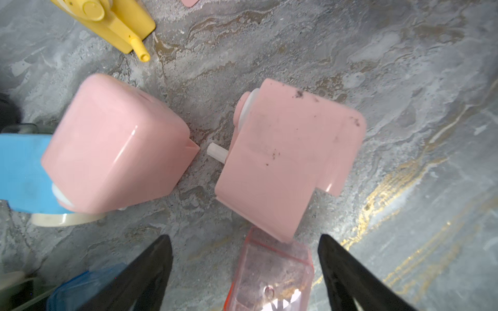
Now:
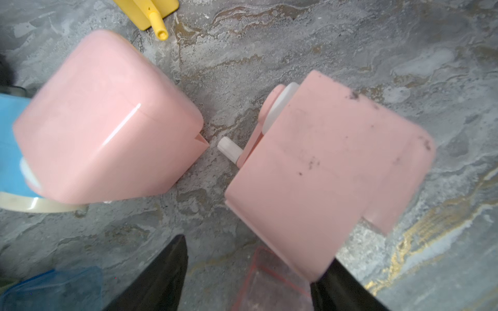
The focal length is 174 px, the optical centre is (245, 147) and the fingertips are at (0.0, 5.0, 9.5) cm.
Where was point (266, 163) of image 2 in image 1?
[239, 160]
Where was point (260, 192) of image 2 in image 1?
[237, 183]
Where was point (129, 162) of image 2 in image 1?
[134, 175]
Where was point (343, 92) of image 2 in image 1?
[290, 93]
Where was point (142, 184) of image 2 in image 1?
[149, 190]
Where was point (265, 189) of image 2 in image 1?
[241, 180]
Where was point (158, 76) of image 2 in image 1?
[145, 103]
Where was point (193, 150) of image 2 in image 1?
[186, 155]
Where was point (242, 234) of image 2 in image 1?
[237, 218]
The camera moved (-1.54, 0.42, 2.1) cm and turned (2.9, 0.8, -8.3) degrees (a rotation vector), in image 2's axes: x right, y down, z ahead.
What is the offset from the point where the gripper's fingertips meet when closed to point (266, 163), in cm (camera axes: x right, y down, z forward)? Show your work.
Match in image 1: (239, 160)
Lens distortion: small
Without the rotation = (239, 160) rotated by (-2.9, -0.8, 8.3) degrees = (234, 168)
Parallax in x = 234 - 266 = -32 px
Pixels from centre = 234 - 245 = -11 px
Depth = (focal length * move right - pixels from centre * move ahead) / parallax = (174 * (-1.54) - (-11) * 2.1) / (-32) = (-267.96 - (-23.1)) / (-32) = -244.86 / (-32) = 7.7 cm
Right of the camera = (x - centre x) * depth / focal length = (266 - 245) * 7.7 / 174 = 0.9 cm
Down from the camera = (y - centre y) * depth / focal length = (163 - 147) * 7.7 / 174 = 0.7 cm
From the fingertips = (right, down, depth) - fingertips = (0.9, 0.7, 7.7) - (0.0, 5.0, 9.5) = (0.9, -4.3, -1.8) cm
Would the fingertips close on that exact spot? no
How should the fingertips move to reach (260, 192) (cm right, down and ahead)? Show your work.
Match in image 1: (237, 183)
Lens distortion: small
Without the rotation = (237, 183) rotated by (-2.9, -0.8, 8.3) degrees = (229, 191)
Parallax in x = 229 - 260 = -31 px
Pixels from centre = 229 - 245 = -16 px
Depth = (focal length * move right - pixels from centre * move ahead) / parallax = (174 * (-1.54) - (-16) * 2.1) / (-31) = (-267.96 - (-33.6)) / (-31) = -234.36 / (-31) = 7.6 cm
Right of the camera: about 0.6 cm
Down from the camera: about 1.8 cm
From the fingertips = (right, down, depth) - fingertips = (0.6, 1.8, 7.6) - (0.0, 5.0, 9.5) = (0.6, -3.2, -1.9) cm
Would the fingertips close on that exact spot? no
